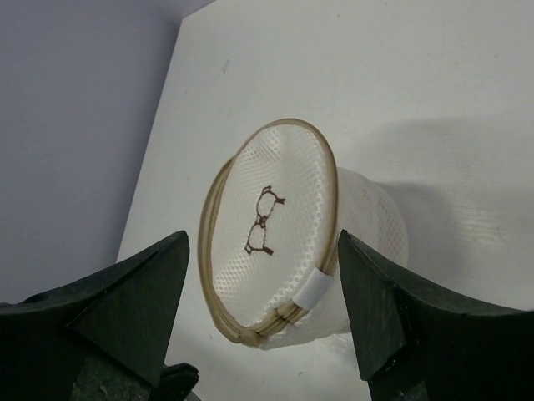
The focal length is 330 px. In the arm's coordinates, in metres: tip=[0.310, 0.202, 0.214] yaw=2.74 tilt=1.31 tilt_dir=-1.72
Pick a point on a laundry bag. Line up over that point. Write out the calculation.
Laundry bag: pixel (280, 204)
Going straight down, the gripper lands at: (332, 254)
Gap right in the image ≈ -0.045 m
Gap up in the image ≈ 0.041 m
Image right, in the arm's axes = (cos(yaw), sin(yaw)) = (cos(2.74), sin(2.74)) = (-0.920, 0.391)
Image up, in the arm's axes = (-sin(yaw), cos(yaw)) = (-0.391, -0.920)
Move = gap right × image right + gap up × image up = -0.045 × (-0.920, 0.391) + 0.041 × (-0.391, -0.920) = (0.025, -0.055) m
New position = tip + move = (0.310, 0.202) + (0.025, -0.055) = (0.335, 0.147) m
Distance to move = √(0.025² + (-0.055)²) = 0.060 m
Lined up before moving (within 0.02 m)? 0.060 ≥ 0.02, so no
